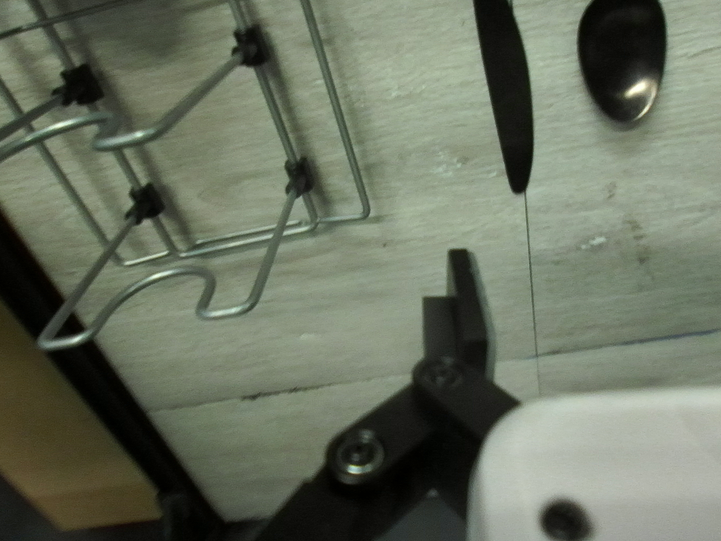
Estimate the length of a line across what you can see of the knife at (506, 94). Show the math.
Actual span ≈ 2.1 cm
Edges: (490, 98), (530, 90)
Span in the image = √((530 − 490)² + (98 − 90)²) = 41 px
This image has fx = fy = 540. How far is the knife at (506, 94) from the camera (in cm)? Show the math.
Distance = focal length × actual span ÷ span in the image = 540 × 2.1 ÷ 41 = 27.7 cm
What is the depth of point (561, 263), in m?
0.34
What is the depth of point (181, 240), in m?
0.33
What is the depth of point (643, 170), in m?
0.31
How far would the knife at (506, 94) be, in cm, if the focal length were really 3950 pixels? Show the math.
Distance = focal length × actual span ÷ span in the image = 3950 × 2.1 ÷ 41 = 202.3 cm
